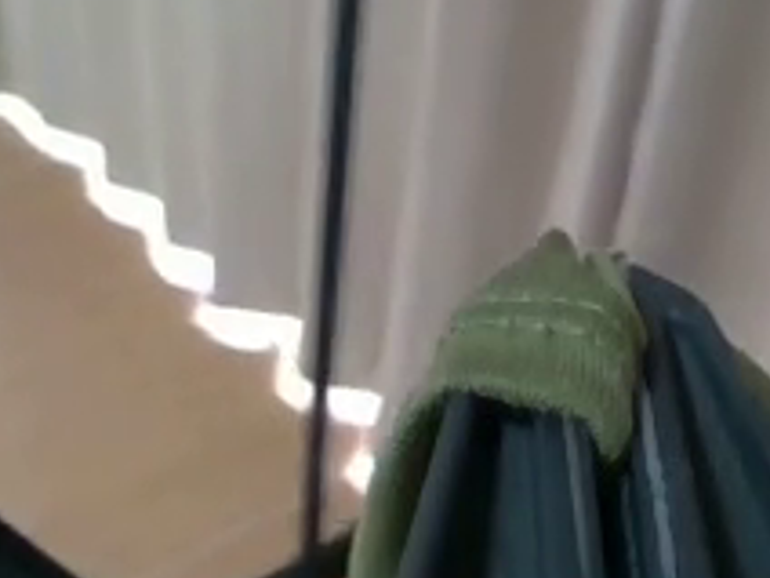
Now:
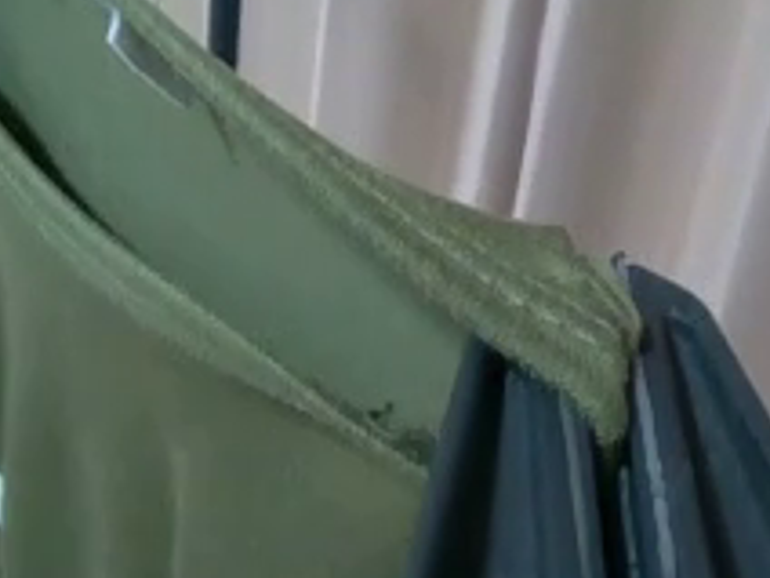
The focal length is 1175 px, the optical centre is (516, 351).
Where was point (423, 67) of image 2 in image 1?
out of view
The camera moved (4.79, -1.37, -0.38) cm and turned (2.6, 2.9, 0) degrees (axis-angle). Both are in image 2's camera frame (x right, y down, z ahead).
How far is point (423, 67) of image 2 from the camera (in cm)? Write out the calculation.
In image 1: out of view, so can't triangulate
Estimated depth ≈ 97.0 cm
